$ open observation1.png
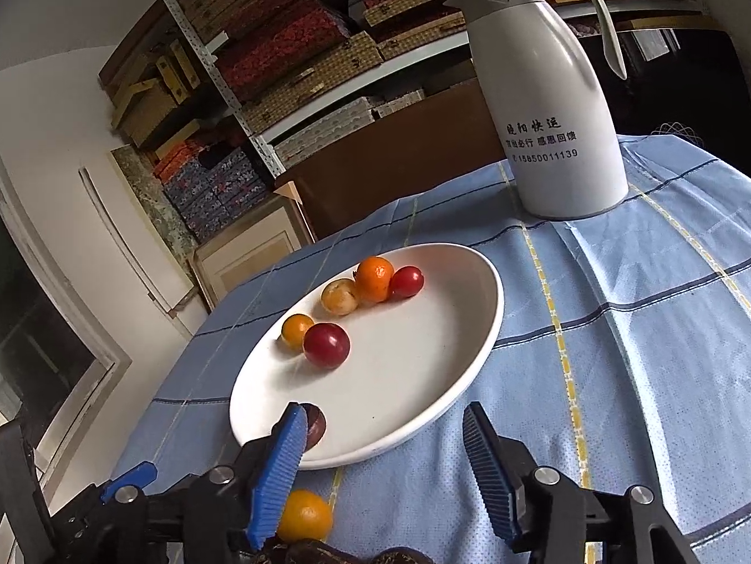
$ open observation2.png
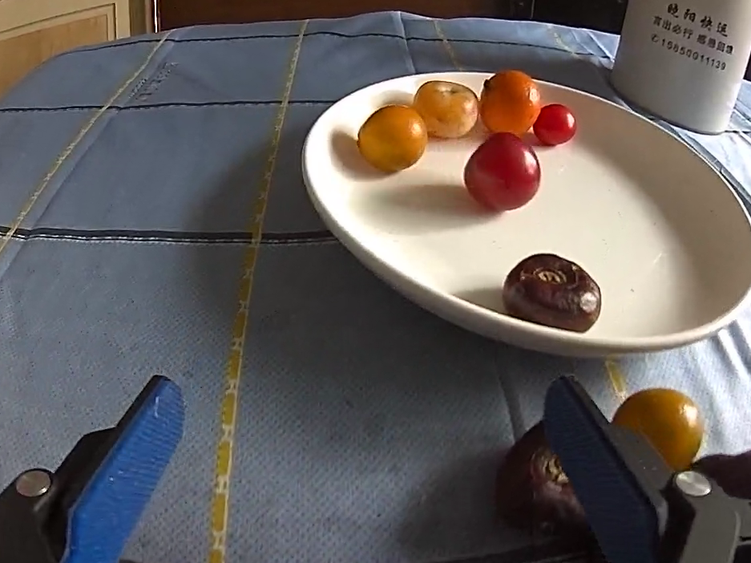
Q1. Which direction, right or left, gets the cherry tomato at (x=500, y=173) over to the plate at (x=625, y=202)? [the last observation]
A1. right

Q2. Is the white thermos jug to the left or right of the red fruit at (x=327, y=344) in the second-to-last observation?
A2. right

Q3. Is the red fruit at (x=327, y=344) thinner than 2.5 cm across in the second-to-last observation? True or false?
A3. false

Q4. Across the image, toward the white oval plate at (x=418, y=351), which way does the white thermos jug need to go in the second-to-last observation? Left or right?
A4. left

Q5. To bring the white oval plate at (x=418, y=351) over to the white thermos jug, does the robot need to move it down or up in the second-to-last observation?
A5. up

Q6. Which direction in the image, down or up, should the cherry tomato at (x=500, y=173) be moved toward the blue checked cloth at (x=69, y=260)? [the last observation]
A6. down

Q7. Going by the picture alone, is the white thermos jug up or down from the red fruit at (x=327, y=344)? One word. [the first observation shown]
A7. up

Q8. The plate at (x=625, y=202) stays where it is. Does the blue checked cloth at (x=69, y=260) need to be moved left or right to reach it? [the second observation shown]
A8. right

